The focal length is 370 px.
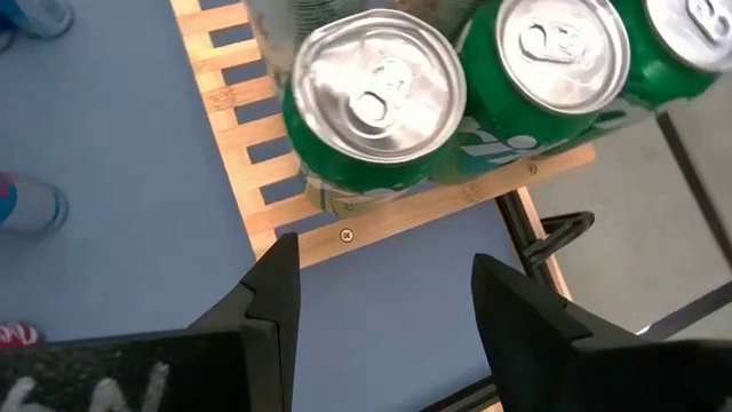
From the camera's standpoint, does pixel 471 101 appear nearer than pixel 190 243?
Yes

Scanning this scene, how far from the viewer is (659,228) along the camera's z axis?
1390mm

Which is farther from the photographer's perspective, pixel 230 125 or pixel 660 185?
pixel 660 185

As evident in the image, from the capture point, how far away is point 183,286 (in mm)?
360

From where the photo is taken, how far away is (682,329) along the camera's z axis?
1.333 m

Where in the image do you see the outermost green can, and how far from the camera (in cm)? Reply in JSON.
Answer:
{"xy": [686, 41], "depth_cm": 14.6}

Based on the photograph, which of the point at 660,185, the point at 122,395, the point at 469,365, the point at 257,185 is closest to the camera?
the point at 122,395

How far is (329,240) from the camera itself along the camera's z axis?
0.231 m

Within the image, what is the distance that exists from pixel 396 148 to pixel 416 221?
0.132 metres

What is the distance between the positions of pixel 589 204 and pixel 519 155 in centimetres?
141.3

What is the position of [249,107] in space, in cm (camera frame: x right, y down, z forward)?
(-7.8, -6.6, 23.8)

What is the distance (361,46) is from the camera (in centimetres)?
11.7

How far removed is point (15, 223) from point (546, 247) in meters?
0.499

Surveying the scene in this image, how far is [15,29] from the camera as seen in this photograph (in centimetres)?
36.7

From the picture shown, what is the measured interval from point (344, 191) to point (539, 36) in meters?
0.090

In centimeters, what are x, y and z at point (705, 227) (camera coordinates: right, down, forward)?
(130.0, 7.1, 142.6)

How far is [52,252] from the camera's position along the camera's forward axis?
344 millimetres

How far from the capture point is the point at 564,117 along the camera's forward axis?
0.439 ft
